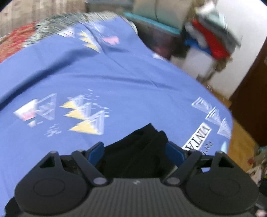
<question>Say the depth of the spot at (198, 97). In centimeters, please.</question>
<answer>37.6 centimeters</answer>
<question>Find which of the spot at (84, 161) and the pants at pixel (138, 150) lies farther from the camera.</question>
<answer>The pants at pixel (138, 150)</answer>
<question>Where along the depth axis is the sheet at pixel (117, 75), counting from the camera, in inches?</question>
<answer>14.8 inches</answer>
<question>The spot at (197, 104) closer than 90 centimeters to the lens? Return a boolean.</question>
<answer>True</answer>
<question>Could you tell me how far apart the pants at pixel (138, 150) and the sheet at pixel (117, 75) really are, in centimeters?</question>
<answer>25.3 centimeters</answer>
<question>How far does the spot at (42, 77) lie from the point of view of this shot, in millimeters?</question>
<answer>322 millimeters</answer>
